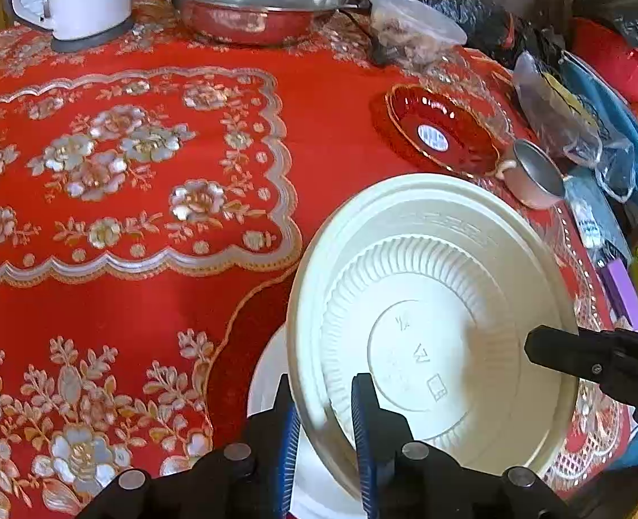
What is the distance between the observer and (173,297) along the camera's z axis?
24.0 cm

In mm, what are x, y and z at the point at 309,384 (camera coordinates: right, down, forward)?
(-3, 37, 100)

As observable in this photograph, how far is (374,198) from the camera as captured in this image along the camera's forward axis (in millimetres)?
136

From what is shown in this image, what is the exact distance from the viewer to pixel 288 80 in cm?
39.8

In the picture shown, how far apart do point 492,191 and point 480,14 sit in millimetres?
636

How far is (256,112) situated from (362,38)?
12.31 inches

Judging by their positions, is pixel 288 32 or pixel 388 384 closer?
pixel 388 384

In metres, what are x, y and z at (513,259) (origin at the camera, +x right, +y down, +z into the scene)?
(0.099, -0.002, 0.160)

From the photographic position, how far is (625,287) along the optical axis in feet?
1.290

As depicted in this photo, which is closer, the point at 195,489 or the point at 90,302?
the point at 195,489

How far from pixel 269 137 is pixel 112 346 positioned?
243 millimetres

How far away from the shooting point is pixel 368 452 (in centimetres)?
7.8

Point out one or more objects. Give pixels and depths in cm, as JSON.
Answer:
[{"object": "tilted white plate", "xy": [433, 319], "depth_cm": 16.3}]

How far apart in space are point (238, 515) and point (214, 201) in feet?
0.852

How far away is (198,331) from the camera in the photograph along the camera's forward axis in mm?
234

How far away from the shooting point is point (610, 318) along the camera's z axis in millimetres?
381

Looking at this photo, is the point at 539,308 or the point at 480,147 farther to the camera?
the point at 480,147

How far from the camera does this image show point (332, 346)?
0.453 feet
